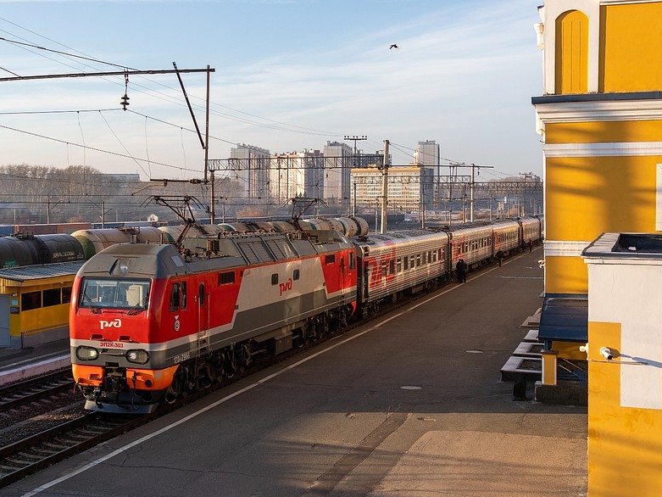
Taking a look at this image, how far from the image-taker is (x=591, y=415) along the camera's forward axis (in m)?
9.07

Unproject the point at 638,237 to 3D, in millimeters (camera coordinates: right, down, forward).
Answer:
(4599, -175, 11899)

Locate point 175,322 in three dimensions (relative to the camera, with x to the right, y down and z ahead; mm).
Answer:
(-2985, 1412, 15370)

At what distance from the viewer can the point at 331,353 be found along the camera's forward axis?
73.4 feet

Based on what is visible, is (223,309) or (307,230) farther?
(307,230)

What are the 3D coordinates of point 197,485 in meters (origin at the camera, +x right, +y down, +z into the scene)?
(-1.98, 3.49, 12.01)

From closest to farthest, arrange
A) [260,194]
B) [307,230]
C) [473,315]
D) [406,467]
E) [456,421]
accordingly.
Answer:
[406,467], [456,421], [307,230], [473,315], [260,194]

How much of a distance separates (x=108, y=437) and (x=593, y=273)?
9.27 m

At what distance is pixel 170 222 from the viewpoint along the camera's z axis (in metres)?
40.0

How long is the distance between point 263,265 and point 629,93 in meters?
9.06

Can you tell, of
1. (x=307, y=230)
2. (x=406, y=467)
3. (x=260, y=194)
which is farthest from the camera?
(x=260, y=194)

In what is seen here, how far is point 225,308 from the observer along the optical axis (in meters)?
17.5

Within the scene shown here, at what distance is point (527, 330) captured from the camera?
85.7 ft

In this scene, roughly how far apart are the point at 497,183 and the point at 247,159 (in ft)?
127

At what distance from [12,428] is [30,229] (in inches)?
1211

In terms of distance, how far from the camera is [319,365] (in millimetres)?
20699

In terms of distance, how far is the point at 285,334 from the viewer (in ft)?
68.9

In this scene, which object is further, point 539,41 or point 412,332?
point 412,332

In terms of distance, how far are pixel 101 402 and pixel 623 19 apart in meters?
13.2

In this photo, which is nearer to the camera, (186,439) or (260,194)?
(186,439)

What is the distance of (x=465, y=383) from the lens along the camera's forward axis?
60.7ft

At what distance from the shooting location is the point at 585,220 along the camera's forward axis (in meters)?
16.7

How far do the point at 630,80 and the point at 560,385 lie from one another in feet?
21.4
